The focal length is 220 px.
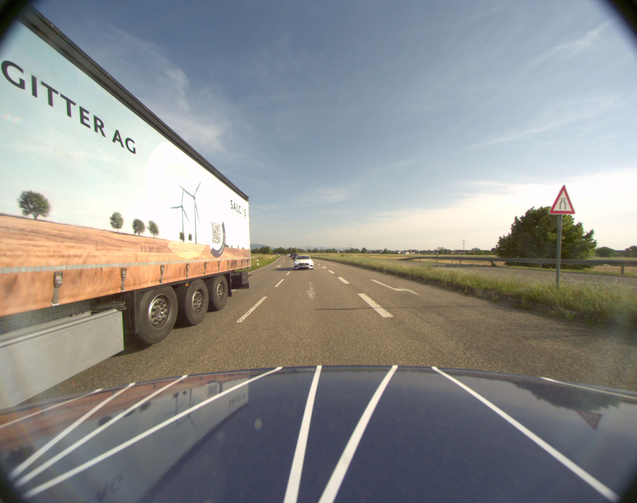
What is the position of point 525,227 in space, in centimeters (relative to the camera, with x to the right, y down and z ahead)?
(1869, -245, 2035)

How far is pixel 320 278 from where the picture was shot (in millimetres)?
14466

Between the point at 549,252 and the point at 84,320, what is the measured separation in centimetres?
2720

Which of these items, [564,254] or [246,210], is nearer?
[246,210]

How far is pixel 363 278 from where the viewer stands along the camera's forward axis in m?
14.0

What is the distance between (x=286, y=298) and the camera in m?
8.39

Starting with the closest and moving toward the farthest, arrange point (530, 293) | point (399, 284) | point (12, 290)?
point (12, 290) < point (530, 293) < point (399, 284)

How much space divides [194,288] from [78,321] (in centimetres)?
206

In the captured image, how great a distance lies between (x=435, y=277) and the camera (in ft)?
35.6

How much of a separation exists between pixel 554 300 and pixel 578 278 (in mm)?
9267

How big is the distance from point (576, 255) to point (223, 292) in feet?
84.6

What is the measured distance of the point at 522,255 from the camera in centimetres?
1983

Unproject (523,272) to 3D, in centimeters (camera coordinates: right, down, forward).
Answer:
(1324, 118, 1455)

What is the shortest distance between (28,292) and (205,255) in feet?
11.2

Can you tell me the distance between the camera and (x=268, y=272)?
20470mm

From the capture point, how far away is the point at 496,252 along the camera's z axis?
22.3m

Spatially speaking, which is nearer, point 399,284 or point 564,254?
point 399,284

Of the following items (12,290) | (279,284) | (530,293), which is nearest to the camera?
(12,290)

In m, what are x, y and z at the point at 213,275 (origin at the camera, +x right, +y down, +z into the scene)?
(-2.78, 0.55, 5.84)

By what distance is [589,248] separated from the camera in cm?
1747

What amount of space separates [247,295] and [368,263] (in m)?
15.2

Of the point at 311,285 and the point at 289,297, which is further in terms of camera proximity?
the point at 311,285

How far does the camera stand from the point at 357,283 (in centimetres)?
1191
